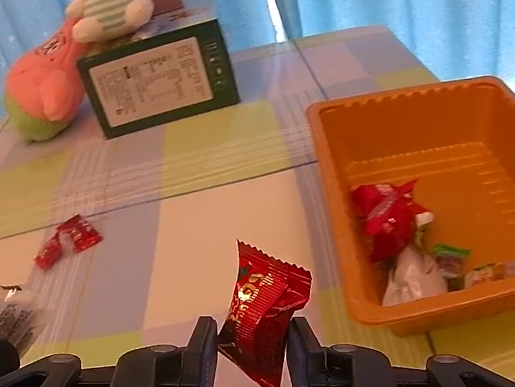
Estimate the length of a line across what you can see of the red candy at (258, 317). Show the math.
Real size: about 3.6 cm
Edges: (241, 369), (277, 260)
Size in pixels = sqrt((277 - 241)^2 + (369 - 260)^2) = 115 px
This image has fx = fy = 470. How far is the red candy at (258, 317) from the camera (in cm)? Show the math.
Depth = focal length * real size / size in pixels = 470 * 3.6 / 115 = 14.7 cm
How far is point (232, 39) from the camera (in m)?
0.83
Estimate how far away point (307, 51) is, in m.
0.74
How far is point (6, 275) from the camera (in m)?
0.47
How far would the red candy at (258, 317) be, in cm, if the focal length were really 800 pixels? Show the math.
Depth = focal length * real size / size in pixels = 800 * 3.6 / 115 = 25.0 cm
